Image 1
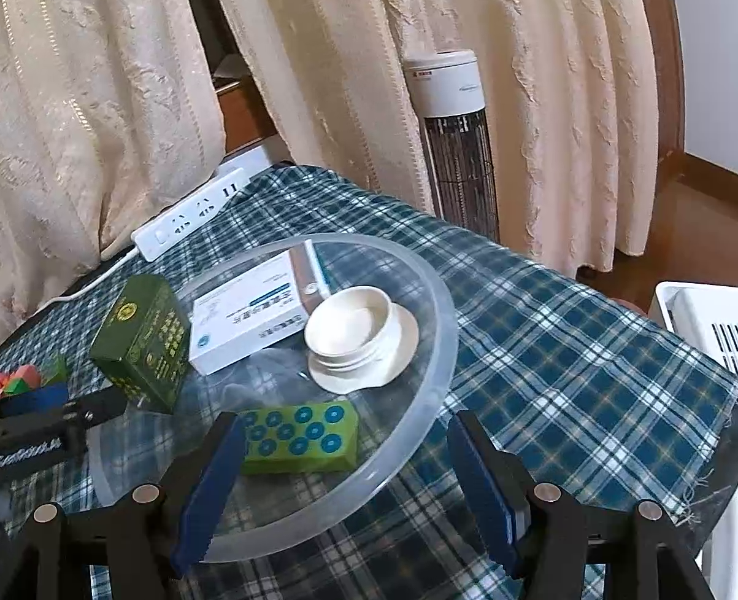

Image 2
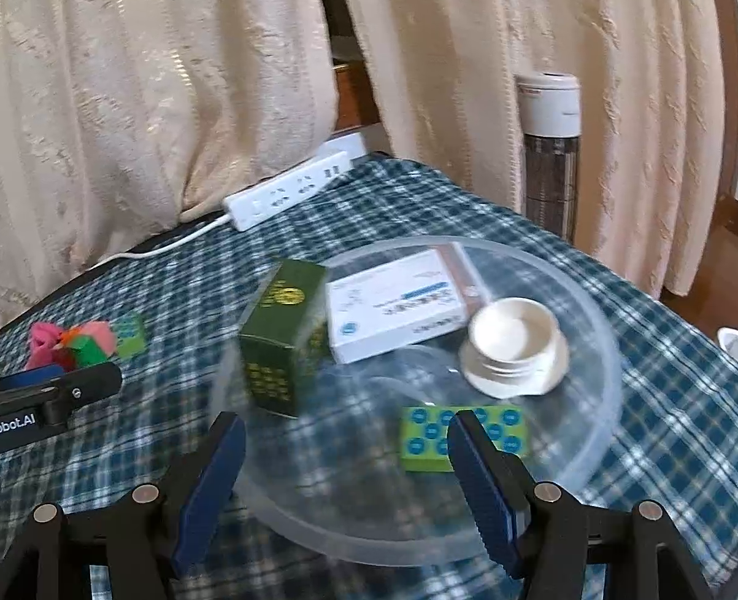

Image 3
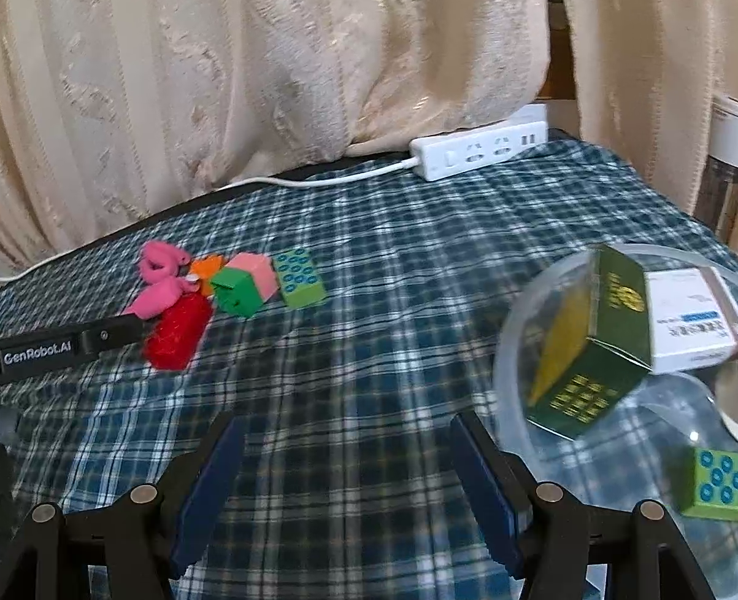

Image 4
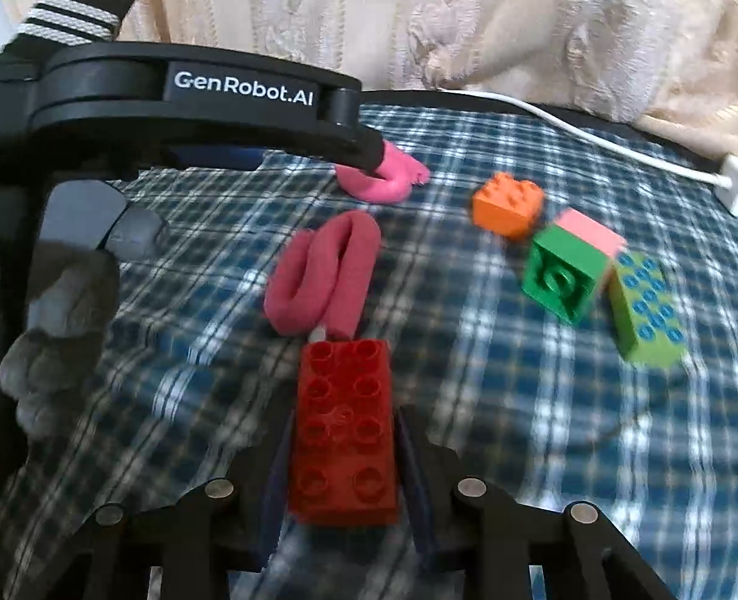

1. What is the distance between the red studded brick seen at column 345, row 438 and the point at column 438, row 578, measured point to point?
Approximately 56 mm.
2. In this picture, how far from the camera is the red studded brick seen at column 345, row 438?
Approximately 106 mm.
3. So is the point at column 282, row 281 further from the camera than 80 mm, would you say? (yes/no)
Yes.
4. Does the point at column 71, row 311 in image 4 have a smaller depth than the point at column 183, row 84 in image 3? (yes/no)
Yes.
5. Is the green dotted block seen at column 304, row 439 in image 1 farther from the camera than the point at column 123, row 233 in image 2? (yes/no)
No.
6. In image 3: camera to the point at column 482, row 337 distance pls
Approximately 218 mm.
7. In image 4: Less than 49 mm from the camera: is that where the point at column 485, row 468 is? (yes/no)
No.
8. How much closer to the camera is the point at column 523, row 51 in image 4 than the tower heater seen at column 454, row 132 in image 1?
275 mm.
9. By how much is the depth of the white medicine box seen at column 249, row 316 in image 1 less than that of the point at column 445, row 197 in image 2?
187 mm.
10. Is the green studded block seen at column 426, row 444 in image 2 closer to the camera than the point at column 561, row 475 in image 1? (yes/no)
No.
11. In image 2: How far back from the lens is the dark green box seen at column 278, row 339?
Approximately 172 mm.
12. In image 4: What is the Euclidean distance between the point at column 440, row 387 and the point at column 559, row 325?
Approximately 63 mm.
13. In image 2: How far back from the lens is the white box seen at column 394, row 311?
Approximately 230 mm.
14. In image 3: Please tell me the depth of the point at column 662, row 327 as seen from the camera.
Approximately 162 mm.
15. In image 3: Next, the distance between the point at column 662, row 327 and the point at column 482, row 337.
Approximately 110 mm.
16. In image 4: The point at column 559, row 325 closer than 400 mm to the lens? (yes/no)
Yes.
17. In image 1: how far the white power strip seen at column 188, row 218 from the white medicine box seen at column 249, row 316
Approximately 313 mm.
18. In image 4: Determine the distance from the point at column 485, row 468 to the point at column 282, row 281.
Approximately 116 mm.
